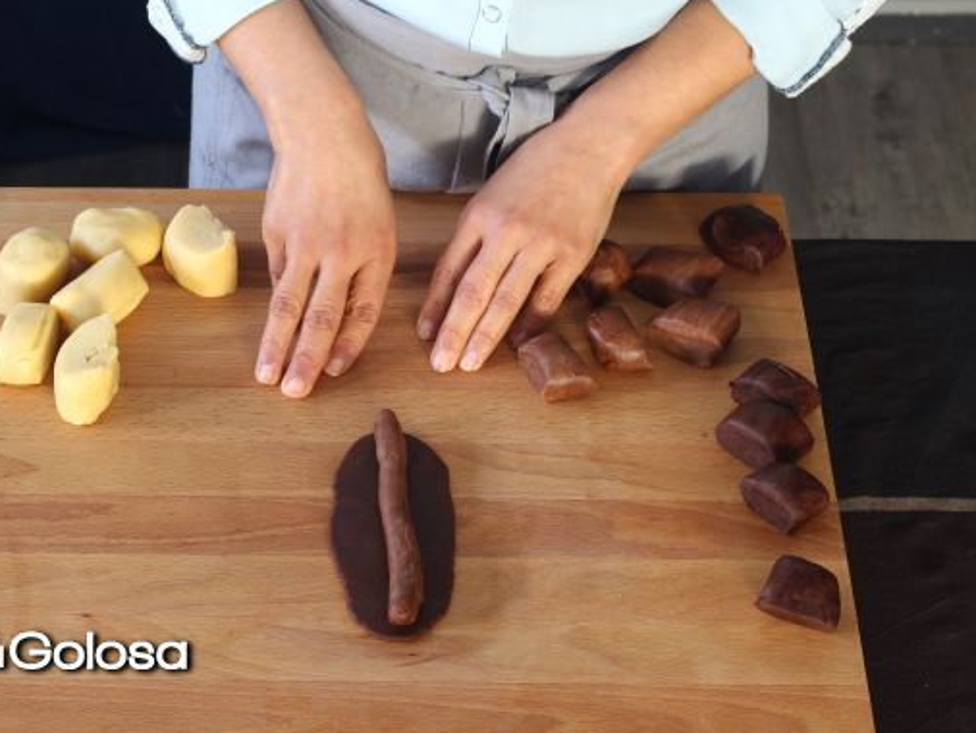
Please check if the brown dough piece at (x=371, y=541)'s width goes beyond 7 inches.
No.
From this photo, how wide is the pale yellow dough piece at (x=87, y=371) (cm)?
3.8 centimetres.
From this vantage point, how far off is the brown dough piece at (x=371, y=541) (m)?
1.200 metres.
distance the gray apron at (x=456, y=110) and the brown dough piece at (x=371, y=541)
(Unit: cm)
31.6 centimetres.
